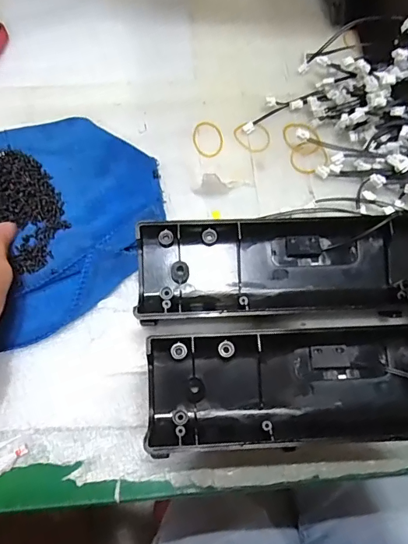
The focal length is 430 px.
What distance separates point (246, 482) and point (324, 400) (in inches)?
2.74

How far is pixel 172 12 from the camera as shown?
1.338 ft

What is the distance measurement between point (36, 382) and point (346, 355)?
7.87 inches

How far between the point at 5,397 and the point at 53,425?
0.04m

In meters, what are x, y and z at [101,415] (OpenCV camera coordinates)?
(-0.063, 0.088, 0.269)

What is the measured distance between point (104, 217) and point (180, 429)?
159mm

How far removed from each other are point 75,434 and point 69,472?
0.071 feet

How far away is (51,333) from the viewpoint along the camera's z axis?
0.29 m

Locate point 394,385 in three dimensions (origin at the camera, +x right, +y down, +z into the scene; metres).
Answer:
(0.121, 0.072, 0.277)

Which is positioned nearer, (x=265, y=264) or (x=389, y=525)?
(x=265, y=264)

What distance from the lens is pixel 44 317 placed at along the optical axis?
0.29 metres

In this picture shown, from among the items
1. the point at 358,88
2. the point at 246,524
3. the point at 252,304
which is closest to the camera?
the point at 252,304

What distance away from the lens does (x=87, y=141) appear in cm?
34.1

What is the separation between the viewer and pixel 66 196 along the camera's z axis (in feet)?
1.07

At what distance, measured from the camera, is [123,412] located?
0.27m

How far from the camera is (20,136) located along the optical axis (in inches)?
13.62

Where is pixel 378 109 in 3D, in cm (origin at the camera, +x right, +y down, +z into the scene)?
(13.3, -12.4, 33.3)

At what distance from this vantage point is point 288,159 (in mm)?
351

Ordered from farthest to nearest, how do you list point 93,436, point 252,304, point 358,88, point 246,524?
point 246,524 > point 358,88 > point 252,304 > point 93,436

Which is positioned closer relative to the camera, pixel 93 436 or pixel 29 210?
pixel 93 436

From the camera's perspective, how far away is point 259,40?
1.325ft

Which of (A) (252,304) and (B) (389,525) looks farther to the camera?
(B) (389,525)

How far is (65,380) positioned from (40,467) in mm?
52
